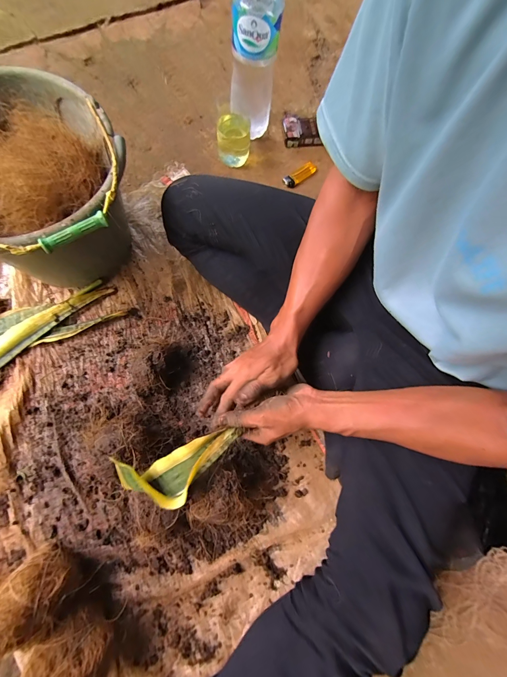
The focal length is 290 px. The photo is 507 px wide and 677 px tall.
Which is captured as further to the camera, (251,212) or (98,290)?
(98,290)

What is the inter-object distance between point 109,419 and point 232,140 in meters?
0.59

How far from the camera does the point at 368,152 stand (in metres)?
0.28

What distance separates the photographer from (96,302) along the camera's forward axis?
51.3 centimetres

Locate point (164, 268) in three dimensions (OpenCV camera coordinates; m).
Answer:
(-0.168, -0.132, 0.544)

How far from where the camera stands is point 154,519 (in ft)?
1.25

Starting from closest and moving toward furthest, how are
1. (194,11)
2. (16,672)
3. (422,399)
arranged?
1. (422,399)
2. (16,672)
3. (194,11)

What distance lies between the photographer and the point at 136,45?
71.9 centimetres

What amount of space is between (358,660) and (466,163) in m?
0.48

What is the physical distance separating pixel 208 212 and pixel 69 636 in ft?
1.83

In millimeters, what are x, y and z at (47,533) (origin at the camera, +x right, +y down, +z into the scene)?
(-301, 284, 420)

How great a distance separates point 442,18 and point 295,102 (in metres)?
0.66

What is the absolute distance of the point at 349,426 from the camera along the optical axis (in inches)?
13.47

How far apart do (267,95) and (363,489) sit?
28.08 inches

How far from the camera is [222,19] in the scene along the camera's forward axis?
0.78 m

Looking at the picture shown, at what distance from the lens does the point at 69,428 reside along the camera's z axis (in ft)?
1.50

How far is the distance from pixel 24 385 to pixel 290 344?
0.43 m

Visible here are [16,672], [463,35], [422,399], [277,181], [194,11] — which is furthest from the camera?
[194,11]

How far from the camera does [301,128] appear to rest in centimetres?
64.8

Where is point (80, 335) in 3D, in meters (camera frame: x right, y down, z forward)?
(-0.299, -0.006, 0.496)

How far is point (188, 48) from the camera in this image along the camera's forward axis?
73.7 centimetres

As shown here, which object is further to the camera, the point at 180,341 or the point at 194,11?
the point at 194,11

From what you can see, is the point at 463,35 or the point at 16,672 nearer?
the point at 463,35
